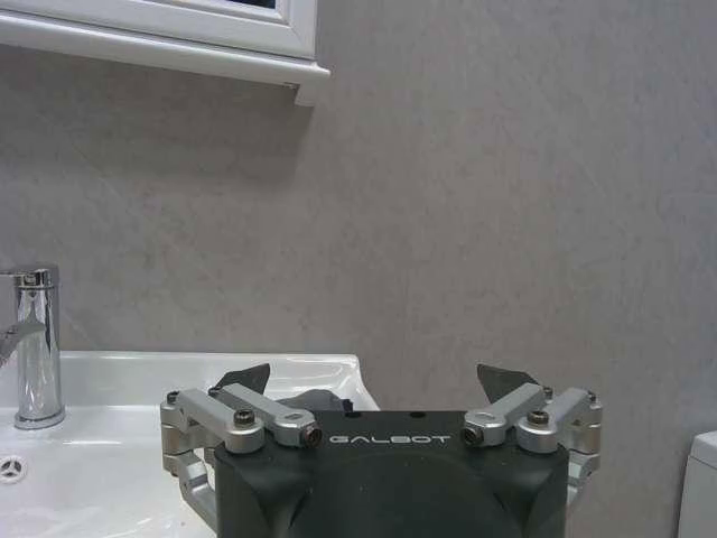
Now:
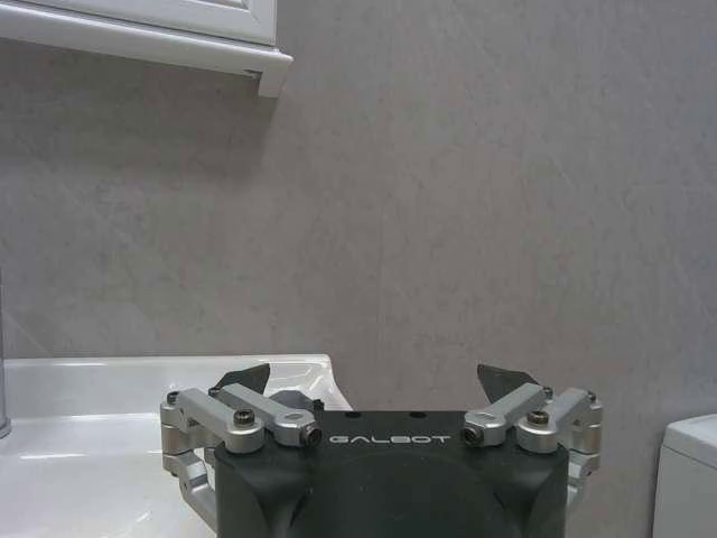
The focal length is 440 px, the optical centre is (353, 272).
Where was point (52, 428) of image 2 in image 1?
[100, 416]
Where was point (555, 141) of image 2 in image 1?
[586, 149]
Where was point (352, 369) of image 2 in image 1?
[379, 369]
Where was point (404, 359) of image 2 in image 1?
[430, 361]
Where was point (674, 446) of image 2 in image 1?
[701, 457]
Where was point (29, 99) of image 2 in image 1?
[84, 109]
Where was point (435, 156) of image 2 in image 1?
[465, 163]
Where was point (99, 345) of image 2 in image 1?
[142, 340]
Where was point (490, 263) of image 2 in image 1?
[517, 270]
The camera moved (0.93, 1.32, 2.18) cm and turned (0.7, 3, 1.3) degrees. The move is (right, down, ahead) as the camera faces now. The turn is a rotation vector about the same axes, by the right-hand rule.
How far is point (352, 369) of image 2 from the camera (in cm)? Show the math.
In image 1: (379, 369)
Lens distortion: small
Corrected for the turn = (379, 369) rotated by (-0.7, -3, -1.3) degrees = (358, 374)
Shift in x = 358 - 352 = 6 px, too small to triangulate
Estimated depth ≈ 67.5 cm
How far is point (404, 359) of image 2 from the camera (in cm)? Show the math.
In image 1: (430, 361)
Lens distortion: small
Corrected for the turn = (430, 361) rotated by (-0.7, -3, -1.3) degrees = (409, 364)
Shift in x = 409 - 404 = 5 px, too small to triangulate
Estimated depth ≈ 70.0 cm
